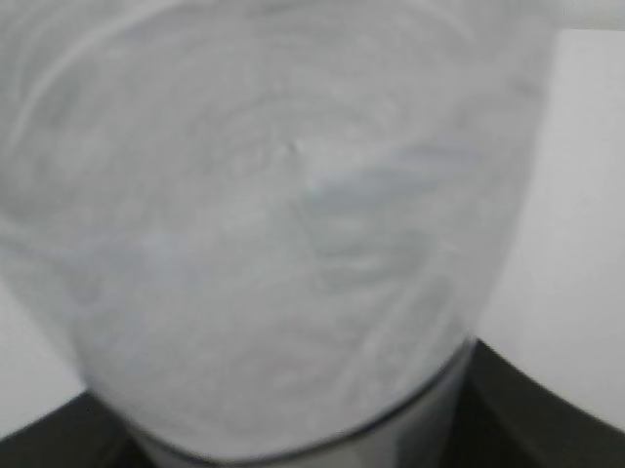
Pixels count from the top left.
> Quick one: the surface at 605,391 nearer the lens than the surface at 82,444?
Nope.
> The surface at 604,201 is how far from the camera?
214 millimeters.
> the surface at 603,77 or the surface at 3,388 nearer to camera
The surface at 3,388.
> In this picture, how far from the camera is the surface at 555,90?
281 millimeters.
